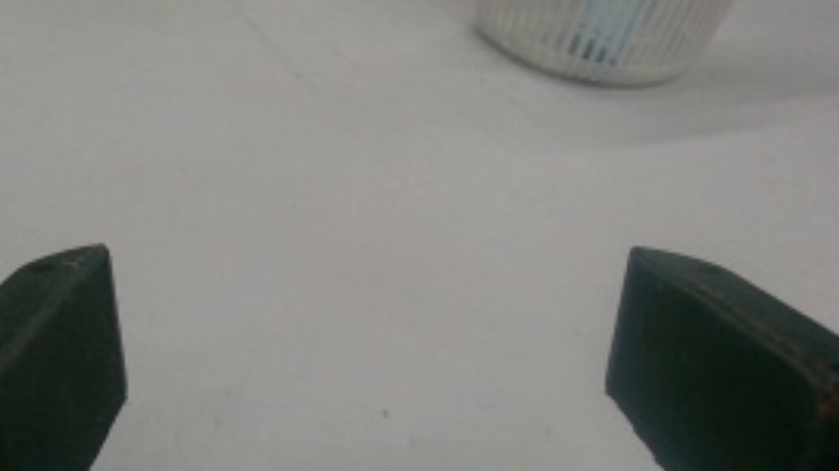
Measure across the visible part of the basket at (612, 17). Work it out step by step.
True size ≈ 11.9 cm
Edge pixels: (475, 23), (718, 23)
Size in pixels = 718 − 475 = 243 px
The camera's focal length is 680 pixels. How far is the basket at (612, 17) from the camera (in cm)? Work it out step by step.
Depth = focal length × true size / size in pixels = 680 × 11.9 / 243 = 33.3 cm
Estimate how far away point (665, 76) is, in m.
0.35
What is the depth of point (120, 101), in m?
0.25
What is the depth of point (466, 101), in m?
0.30
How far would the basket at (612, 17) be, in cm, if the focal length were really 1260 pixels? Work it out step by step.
Depth = focal length × true size / size in pixels = 1260 × 11.9 / 243 = 61.7 cm
